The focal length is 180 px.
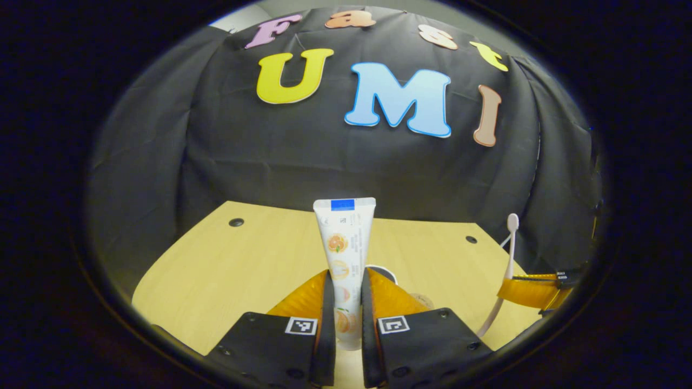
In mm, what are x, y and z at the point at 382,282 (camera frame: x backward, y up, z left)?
(-112, -71, -28)

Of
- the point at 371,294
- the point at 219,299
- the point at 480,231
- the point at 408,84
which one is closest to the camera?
the point at 371,294

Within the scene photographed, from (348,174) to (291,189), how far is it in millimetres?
254

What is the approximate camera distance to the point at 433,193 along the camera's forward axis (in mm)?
675

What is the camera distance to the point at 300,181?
68.5 centimetres

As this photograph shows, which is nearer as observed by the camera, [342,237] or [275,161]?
[342,237]

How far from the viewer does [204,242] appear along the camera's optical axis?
382mm

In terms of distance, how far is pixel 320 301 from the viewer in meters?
0.087

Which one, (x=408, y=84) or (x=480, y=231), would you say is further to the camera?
(x=480, y=231)

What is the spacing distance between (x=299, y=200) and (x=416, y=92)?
27.18 inches

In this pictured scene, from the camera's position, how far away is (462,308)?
0.826ft

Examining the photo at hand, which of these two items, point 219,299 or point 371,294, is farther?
point 219,299

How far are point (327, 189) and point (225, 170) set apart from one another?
51.6 centimetres

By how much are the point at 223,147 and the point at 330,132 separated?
1.669 feet

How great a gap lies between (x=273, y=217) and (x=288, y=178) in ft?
0.636

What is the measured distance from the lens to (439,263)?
42.6 cm

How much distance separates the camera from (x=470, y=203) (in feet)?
2.227

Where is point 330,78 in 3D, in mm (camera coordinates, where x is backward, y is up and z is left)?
(-490, 497, 53)

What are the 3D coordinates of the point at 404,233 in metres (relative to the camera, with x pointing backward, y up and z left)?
(-0.589, -0.145, -0.218)

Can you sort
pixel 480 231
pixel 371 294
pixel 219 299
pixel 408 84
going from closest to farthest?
1. pixel 371 294
2. pixel 219 299
3. pixel 408 84
4. pixel 480 231

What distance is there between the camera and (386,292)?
97 millimetres

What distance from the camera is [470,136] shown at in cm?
54.9

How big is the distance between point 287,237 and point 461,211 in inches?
30.64
